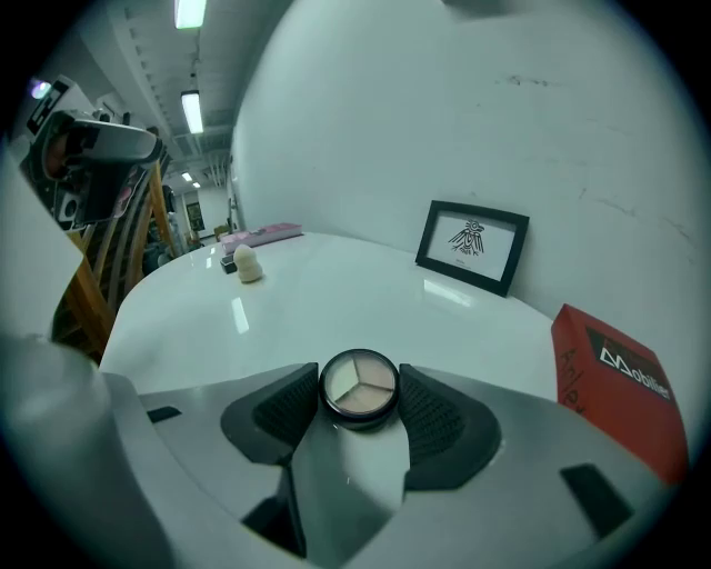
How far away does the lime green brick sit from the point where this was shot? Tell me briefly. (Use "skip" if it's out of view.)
skip
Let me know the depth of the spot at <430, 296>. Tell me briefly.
The depth is 20 centimetres.
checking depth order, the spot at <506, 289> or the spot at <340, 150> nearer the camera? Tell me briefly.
The spot at <506, 289> sits closer.
